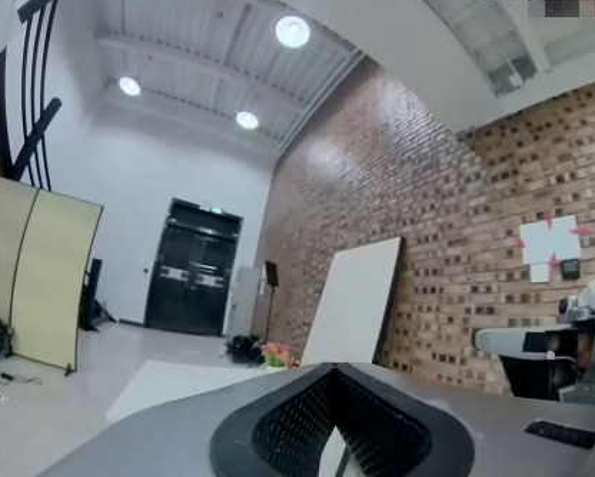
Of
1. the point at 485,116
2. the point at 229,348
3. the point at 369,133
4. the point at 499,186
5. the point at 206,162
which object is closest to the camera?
the point at 499,186

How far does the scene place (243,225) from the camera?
609.1 centimetres

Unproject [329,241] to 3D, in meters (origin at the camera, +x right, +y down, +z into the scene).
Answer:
(0.386, 0.032, 2.586)

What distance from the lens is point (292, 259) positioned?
11.443 ft

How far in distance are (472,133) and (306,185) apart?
2.853 meters

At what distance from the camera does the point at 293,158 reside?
5114 millimetres

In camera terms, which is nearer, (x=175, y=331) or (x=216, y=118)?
(x=175, y=331)

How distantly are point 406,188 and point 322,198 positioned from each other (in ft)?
5.048

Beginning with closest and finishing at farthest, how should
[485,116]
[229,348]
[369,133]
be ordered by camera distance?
[485,116]
[369,133]
[229,348]

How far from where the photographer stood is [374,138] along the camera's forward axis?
231.4cm

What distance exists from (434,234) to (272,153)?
623.9 cm

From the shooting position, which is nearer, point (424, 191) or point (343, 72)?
point (424, 191)

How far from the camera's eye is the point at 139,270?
473.1cm

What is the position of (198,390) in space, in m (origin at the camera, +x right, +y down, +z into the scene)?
(-0.428, 0.606, 0.744)

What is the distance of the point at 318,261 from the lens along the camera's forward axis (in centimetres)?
270.0

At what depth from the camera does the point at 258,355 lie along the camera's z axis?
365.2 centimetres

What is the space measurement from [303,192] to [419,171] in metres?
2.448

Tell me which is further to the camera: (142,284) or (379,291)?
(142,284)

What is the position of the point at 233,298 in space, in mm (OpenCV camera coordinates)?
(-1504, 1376, 4899)

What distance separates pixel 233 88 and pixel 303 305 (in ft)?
18.576

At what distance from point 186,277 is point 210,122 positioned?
4387 mm

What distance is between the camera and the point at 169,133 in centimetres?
548.0

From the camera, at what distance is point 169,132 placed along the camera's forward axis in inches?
216.11
